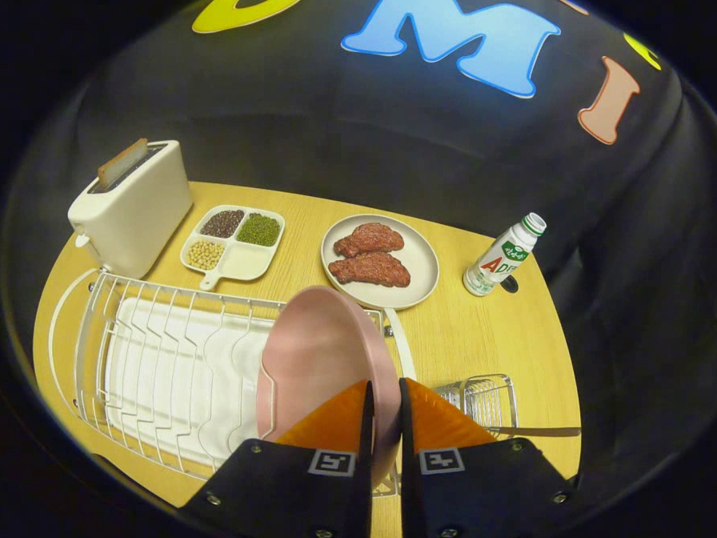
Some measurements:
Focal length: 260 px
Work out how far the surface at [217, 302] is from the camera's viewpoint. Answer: 13.1 in
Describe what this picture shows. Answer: A gripper holds a pink dish at a white wire rack on a wooden table, with various food items and kitchen things set out in front of a dark curtain decorated with colourful letters.
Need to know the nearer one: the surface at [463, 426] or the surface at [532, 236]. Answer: the surface at [463, 426]
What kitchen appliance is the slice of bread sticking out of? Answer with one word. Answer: Toaster
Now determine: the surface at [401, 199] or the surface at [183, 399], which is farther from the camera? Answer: the surface at [401, 199]
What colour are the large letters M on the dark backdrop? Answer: The letter M is light blue.
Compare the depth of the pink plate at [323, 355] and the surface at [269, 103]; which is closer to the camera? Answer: the pink plate at [323, 355]
